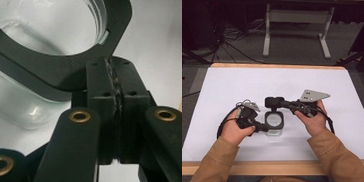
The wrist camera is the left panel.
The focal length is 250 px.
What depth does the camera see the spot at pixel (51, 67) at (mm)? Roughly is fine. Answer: About 99 mm from the camera.
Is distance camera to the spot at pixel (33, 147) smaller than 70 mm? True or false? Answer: false
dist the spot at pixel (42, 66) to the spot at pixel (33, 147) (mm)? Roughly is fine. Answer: About 85 mm, straight-line.
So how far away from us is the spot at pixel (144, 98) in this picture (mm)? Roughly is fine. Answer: 80 mm, roughly.
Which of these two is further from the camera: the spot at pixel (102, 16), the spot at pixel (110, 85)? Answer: The spot at pixel (102, 16), by depth.
